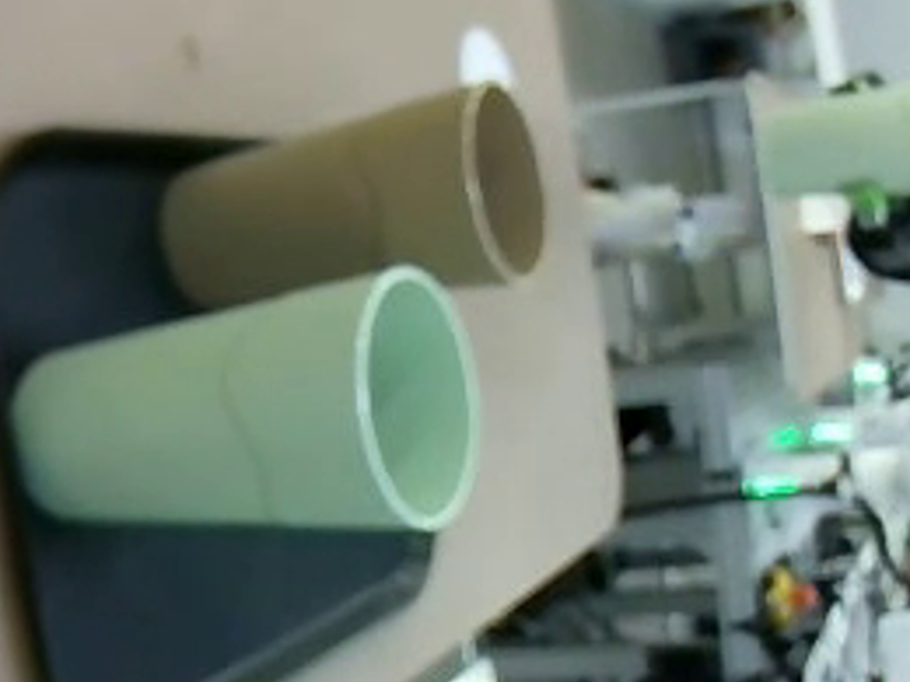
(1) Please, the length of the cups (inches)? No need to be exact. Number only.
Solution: 7
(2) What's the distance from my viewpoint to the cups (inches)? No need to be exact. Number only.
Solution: 16
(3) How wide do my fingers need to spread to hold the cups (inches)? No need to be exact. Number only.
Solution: 3
